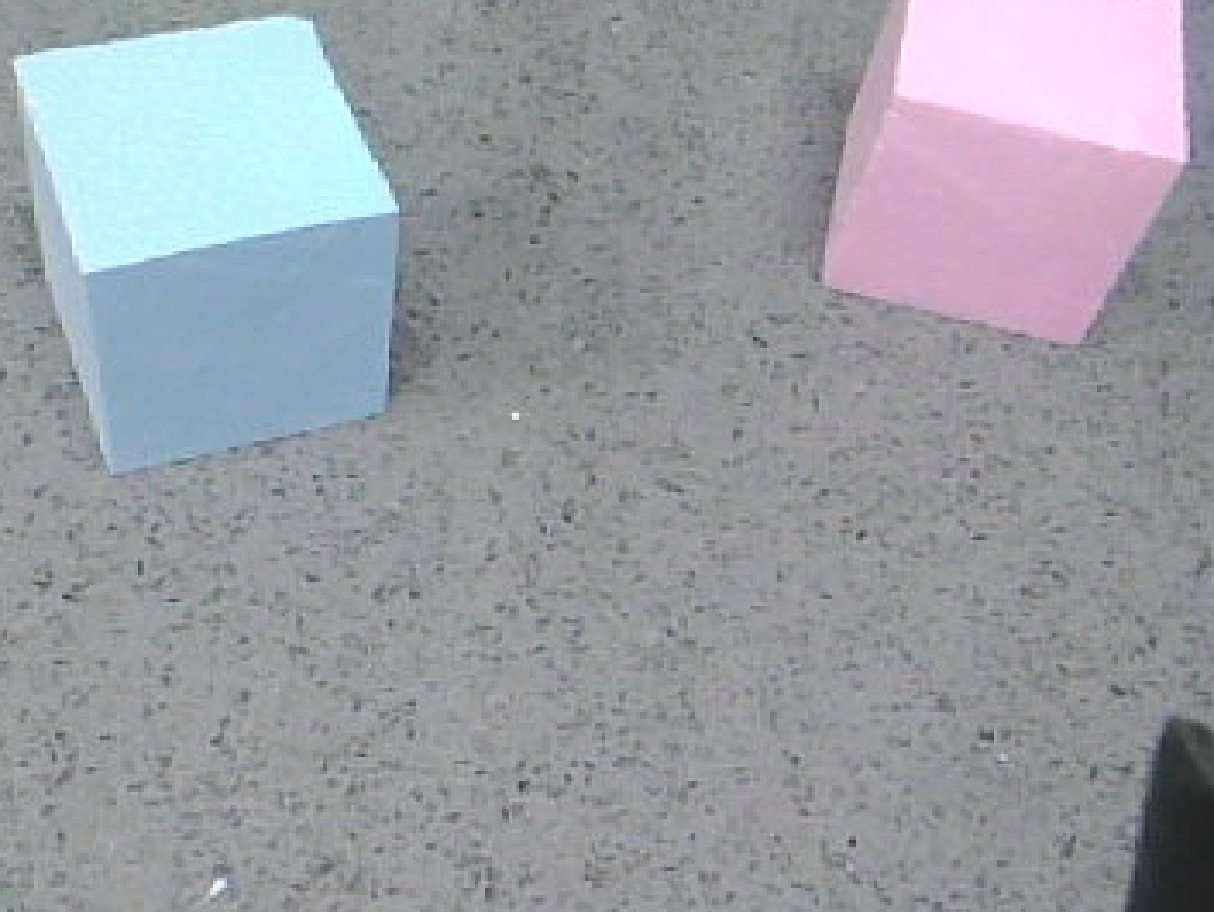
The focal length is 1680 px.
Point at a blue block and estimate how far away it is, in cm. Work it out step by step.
Position in the image: (211, 197)
Opposite edges: (180, 32), (262, 440)
Span in the image = √((262 - 180)² + (440 - 32)²) = 416 px
True span ≈ 8.3 cm
Depth = focal length × true span / span in the image = 1680 × 8.3 / 416 = 33.5 cm
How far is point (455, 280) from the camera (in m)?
0.387
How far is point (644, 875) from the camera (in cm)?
30.5
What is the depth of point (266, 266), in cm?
31.3
